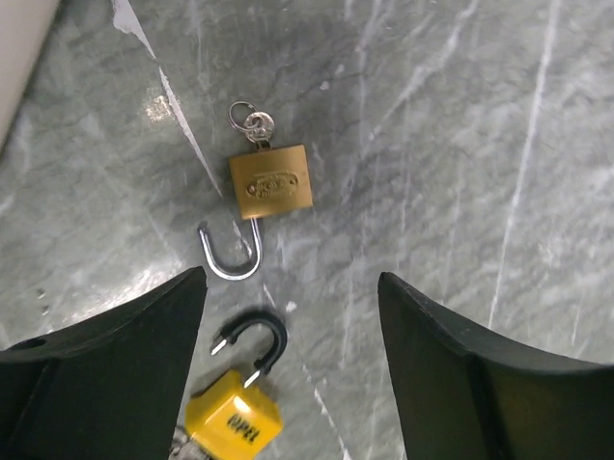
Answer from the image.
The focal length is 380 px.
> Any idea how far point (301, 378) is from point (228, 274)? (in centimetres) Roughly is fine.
9 cm.
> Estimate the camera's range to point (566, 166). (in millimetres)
232 mm.
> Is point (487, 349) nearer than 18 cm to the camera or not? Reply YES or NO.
YES.
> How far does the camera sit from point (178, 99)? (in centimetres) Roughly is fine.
17 cm.
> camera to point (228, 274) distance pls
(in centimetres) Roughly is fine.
20 cm.
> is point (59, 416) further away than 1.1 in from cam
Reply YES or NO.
YES.
